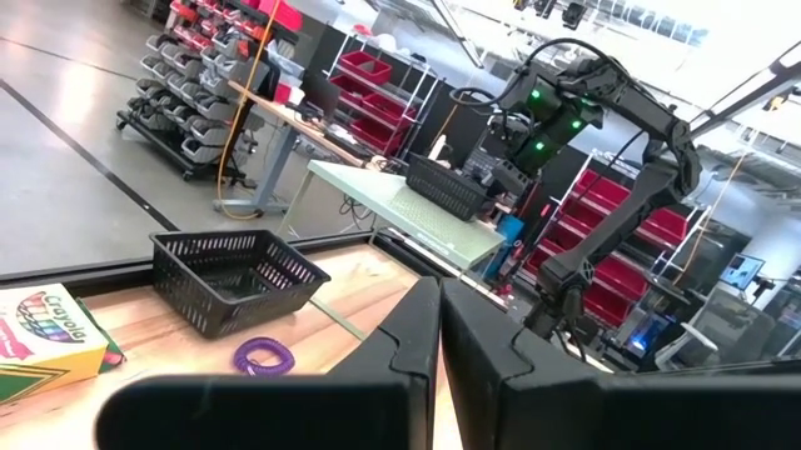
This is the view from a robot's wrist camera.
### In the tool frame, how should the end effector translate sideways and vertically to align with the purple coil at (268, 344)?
left: 14 centimeters and down: 18 centimeters

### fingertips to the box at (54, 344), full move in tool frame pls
left: 23 centimeters, down: 10 centimeters and forward: 11 centimeters

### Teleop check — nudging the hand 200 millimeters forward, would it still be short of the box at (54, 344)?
nope

